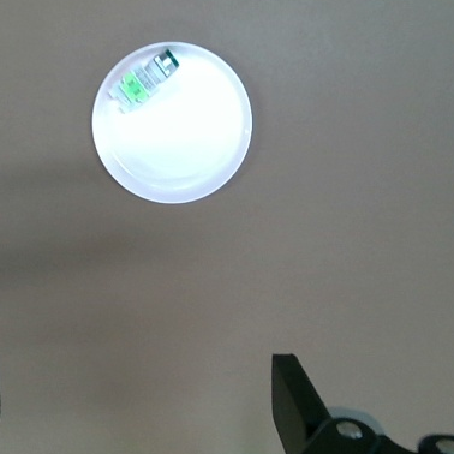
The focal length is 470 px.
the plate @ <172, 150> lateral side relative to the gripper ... right
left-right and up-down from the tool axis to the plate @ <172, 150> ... 0.02m to the right, then 0.07m up
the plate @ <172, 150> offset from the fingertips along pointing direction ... 0.40m
